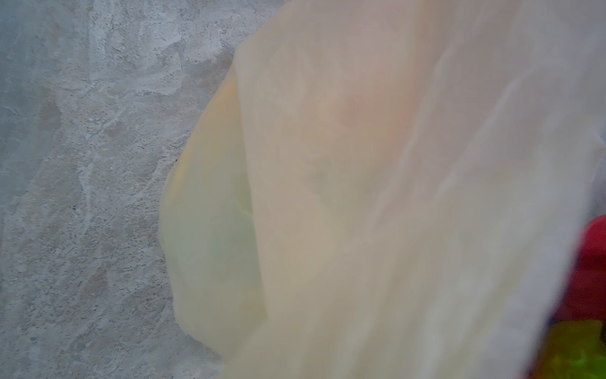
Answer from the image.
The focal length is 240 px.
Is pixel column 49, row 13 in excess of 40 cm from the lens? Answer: no
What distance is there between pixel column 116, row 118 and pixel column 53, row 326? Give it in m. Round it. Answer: 0.14 m
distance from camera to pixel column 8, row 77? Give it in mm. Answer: 177 mm
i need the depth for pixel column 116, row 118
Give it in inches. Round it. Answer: 7 in
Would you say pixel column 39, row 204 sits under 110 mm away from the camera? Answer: no
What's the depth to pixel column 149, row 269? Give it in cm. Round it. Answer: 16 cm
